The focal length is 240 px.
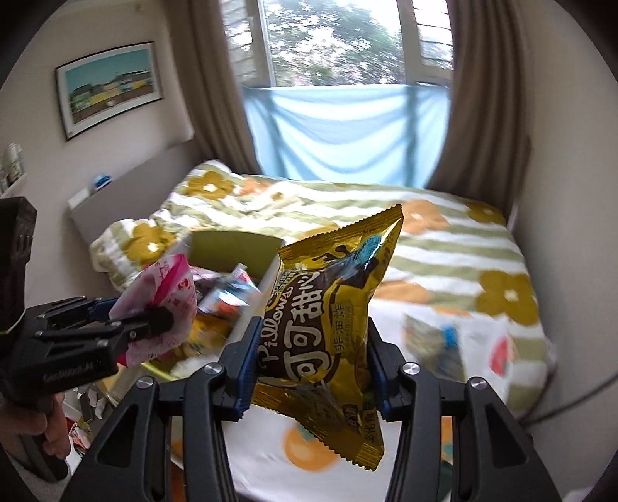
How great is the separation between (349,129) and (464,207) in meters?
0.834

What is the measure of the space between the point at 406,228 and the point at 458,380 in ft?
2.432

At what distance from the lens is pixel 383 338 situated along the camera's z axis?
38.6 cm

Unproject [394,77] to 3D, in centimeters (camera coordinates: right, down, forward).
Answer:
(50.2, -109.6, 101.9)

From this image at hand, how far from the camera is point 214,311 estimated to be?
1.108 ft

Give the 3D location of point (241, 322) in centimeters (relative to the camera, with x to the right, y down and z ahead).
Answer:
(-9.1, 8.0, 30.5)

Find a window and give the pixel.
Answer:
(340, 43)

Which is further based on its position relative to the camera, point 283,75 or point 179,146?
point 179,146

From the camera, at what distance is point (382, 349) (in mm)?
87

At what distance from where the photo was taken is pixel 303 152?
59.52 inches

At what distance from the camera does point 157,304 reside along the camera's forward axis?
0.146 m

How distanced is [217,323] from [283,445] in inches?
8.34

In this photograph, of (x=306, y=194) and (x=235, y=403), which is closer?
(x=235, y=403)

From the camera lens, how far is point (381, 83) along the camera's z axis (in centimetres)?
107.0

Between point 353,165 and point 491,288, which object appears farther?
point 353,165

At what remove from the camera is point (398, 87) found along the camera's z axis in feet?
3.373

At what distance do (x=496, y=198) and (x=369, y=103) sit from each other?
930 mm

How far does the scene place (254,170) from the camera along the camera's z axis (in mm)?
1605

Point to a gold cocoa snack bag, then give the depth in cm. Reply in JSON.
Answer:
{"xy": [328, 309], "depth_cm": 8.9}
